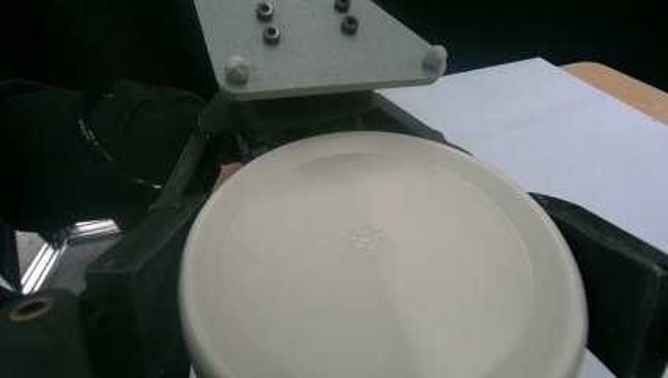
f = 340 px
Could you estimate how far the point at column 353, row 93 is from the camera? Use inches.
Its depth is about 4.5 inches.
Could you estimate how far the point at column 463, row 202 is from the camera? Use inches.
Its depth is about 3.1 inches.
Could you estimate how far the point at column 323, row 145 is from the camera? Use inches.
Its depth is about 3.5 inches.
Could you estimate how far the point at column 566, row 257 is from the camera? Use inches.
Its depth is about 2.6 inches.
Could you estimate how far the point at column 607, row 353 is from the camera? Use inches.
Its depth is about 2.6 inches.
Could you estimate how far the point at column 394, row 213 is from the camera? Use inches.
Its depth is about 3.0 inches.
